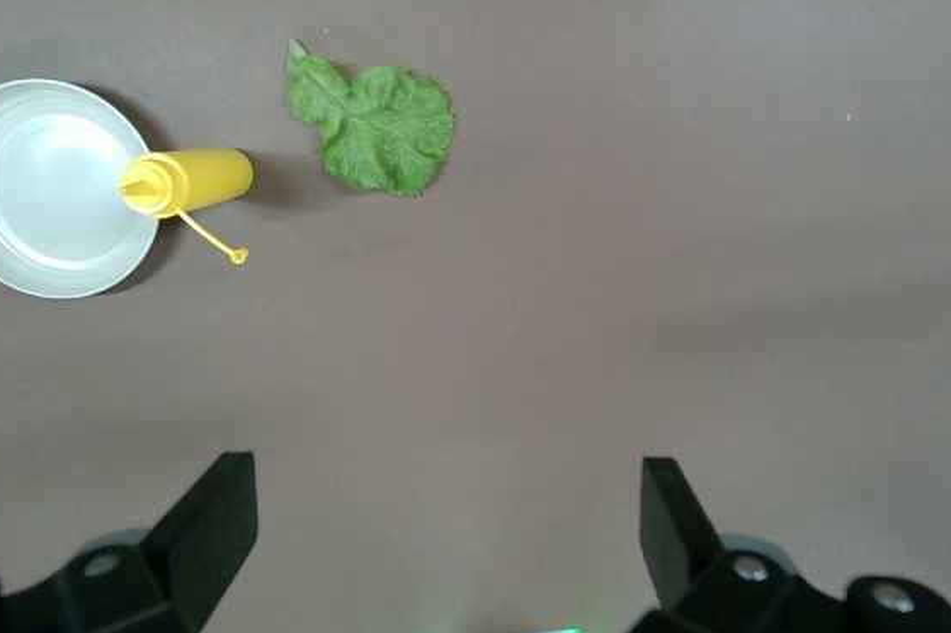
the yellow squeeze bottle at pixel (162, 186) offset from gripper (L/R): Left: 8.7 inches.
